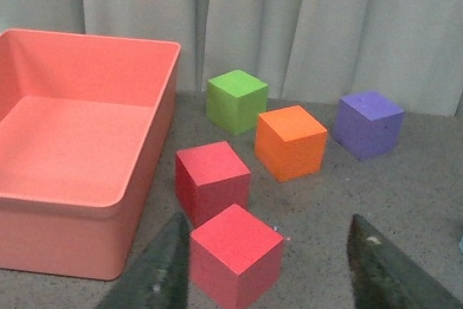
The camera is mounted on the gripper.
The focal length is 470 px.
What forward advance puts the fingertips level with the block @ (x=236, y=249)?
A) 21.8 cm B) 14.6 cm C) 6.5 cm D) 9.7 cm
A) 21.8 cm
